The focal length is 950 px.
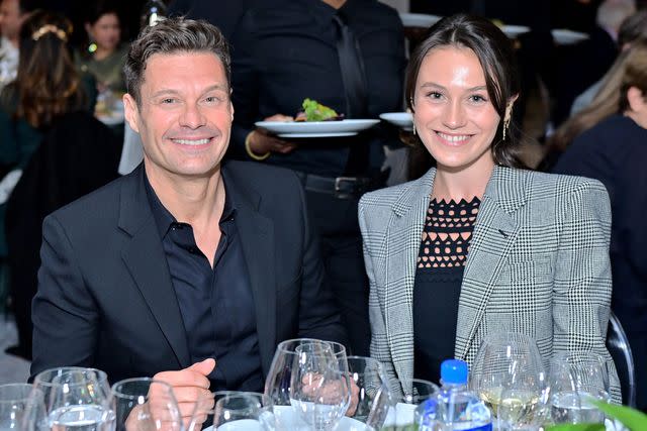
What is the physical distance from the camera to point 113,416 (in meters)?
1.34

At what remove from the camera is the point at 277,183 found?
2.38 meters

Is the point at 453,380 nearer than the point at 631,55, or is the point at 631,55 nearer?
the point at 453,380

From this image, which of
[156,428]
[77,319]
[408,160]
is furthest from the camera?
[408,160]

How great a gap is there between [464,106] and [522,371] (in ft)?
3.02

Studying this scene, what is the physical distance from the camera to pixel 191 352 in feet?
6.95

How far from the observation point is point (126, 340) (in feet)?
6.69

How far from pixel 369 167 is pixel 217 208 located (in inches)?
39.6

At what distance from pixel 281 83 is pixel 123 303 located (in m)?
1.21

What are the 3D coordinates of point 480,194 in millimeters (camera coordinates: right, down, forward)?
(398, -54, 2398)

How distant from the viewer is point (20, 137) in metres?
4.93

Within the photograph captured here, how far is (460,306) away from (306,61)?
1126mm

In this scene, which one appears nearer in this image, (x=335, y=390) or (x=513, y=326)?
(x=335, y=390)

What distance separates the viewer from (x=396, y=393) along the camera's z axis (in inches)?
62.8

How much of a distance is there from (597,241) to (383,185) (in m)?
1.09

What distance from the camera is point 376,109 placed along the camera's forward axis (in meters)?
3.17

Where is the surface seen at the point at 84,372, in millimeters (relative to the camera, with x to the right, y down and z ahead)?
(-363, 240, 1439)

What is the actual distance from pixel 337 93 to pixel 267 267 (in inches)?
40.0

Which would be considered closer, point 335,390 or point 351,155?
point 335,390

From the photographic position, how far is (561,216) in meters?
2.24

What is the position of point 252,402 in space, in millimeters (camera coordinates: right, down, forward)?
(-101, 264, 1340)

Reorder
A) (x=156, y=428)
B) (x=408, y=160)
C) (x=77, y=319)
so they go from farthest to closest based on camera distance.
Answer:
(x=408, y=160) > (x=77, y=319) > (x=156, y=428)

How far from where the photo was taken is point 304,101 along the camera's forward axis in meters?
2.96
